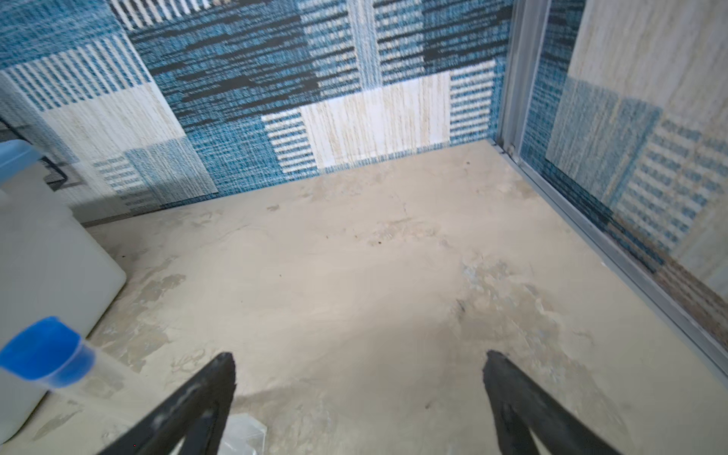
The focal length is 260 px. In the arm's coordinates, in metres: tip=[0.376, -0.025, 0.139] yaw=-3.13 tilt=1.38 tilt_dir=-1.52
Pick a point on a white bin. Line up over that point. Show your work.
White bin: pixel (61, 278)
Where the gripper would land: below the image
Offset right in the image ≈ -0.321 m
Offset up in the image ≈ 0.134 m
Image right, in the arm's axes = (cos(yaw), sin(yaw)) = (cos(-3.13), sin(-3.13)) = (-1.000, -0.012)
Image up, in the arm's axes = (-sin(yaw), cos(yaw)) = (0.012, -1.000)
Move = offset right × image right + offset up × image up = -0.321 × (-1.000, -0.012) + 0.134 × (0.012, -1.000) = (0.323, -0.130) m
New position = tip + move = (0.376, -0.025) + (0.323, -0.130) = (0.699, -0.155) m
Distance to move = √(0.323² + (-0.130)²) = 0.348 m
Lined up already (within 0.02 m)? 0.348 ≥ 0.02, so no
